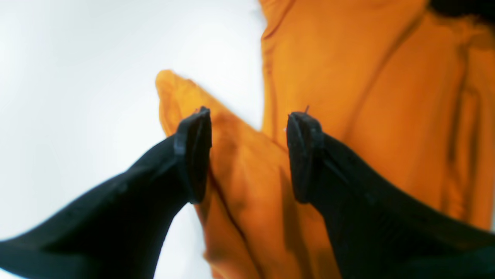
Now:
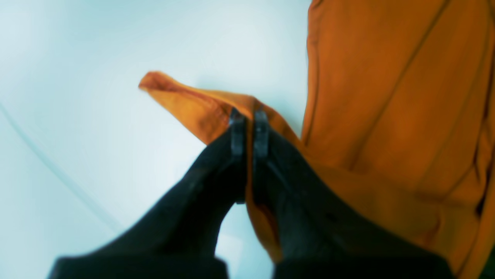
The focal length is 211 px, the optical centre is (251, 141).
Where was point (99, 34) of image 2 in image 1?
[14, 41]
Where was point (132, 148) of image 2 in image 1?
[30, 182]
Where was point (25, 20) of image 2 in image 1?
out of view
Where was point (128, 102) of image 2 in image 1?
[36, 123]
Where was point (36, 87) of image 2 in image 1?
out of view
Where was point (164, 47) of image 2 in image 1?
[93, 60]
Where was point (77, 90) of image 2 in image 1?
out of view
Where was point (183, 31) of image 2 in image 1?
[119, 45]
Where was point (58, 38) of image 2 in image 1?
out of view
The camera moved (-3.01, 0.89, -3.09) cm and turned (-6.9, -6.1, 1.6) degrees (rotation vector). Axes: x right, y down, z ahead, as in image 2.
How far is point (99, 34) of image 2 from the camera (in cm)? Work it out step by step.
Match in image 1: (14, 41)
Lens distortion: too large to triangulate
Depth by eye ≈ 21.8 cm
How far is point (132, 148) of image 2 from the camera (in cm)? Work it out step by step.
Match in image 1: (30, 182)
Lens distortion: too large to triangulate
Depth by eye ≈ 20.4 cm
